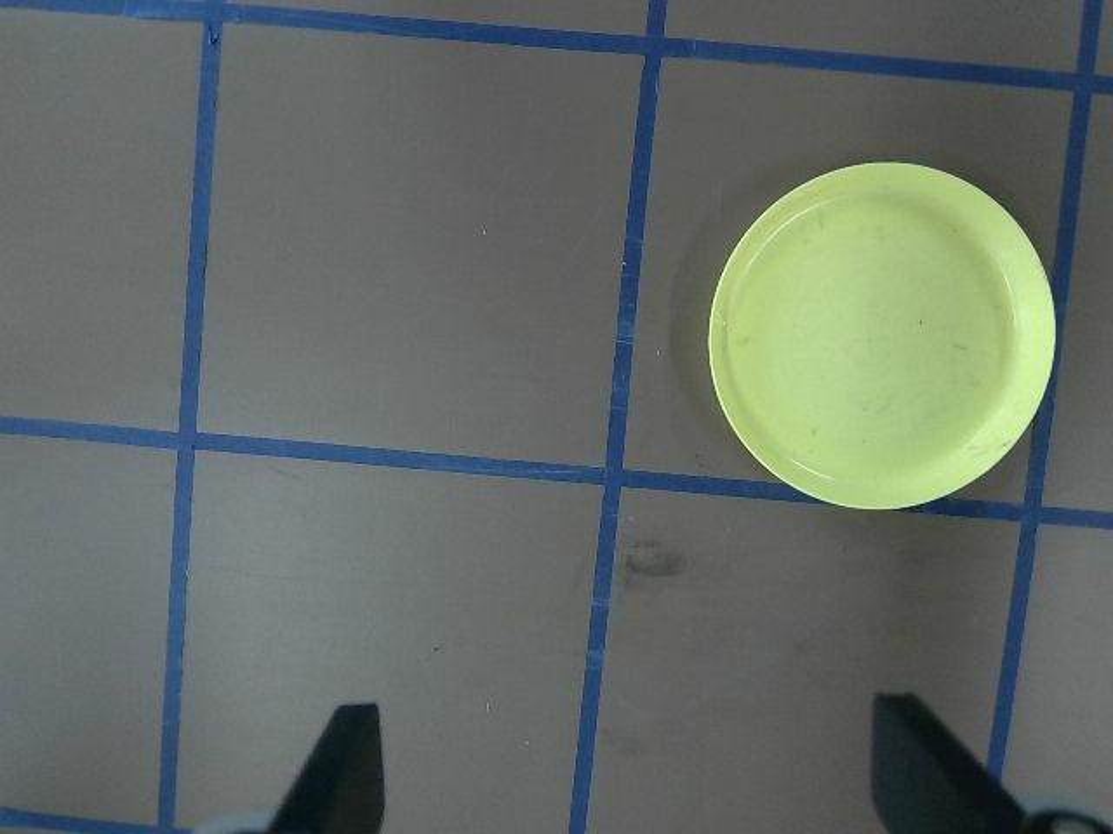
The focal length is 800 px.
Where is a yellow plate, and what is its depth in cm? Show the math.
Position in the image: (882, 337)
Endpoints: (759, 459), (1006, 212)
Apparent size = sqrt((1006 - 759)^2 + (459 - 212)^2) = 349 px
Physical size: about 18.5 cm
Distance = focal length * physical size / apparent size = 800 * 18.5 / 349 = 42.4 cm
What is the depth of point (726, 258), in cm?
44.6
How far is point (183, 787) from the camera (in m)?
0.476
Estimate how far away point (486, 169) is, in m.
0.444
